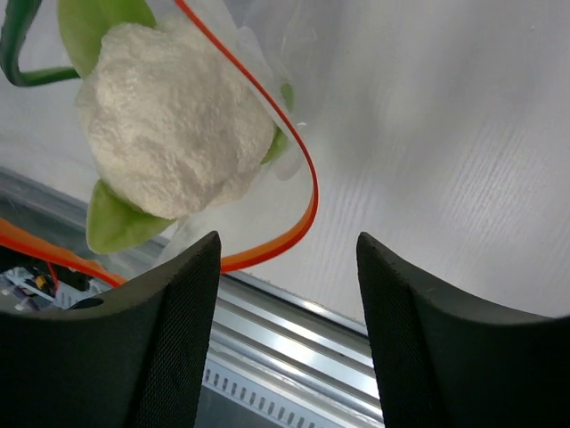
1. the surface at (4,287) vs the surface at (362,185), which is further away
Format: JSON
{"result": "surface at (4,287)"}
2. From where this photo was taken, how far away is the surface at (7,364)? Give it in cm. Format: JSON
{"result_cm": 4.1}
3. As seen in the photo, which lies farther from the camera: the surface at (538,136) or the surface at (3,155)? Format: JSON
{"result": "surface at (3,155)"}
4. From the camera, how far is the surface at (368,15)? Give it in cm. Format: JSON
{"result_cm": 24.3}
5. Can you measure the surface at (7,364) to the surface at (368,15)? Give it in cm. Format: JSON
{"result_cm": 26.9}
6. the depth at the surface at (550,268)? Give it in cm. Format: JSON
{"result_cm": 25.2}
7. distance the surface at (362,185) and the surface at (4,287)
Give it in cm. Format: JSON
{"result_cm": 41.1}
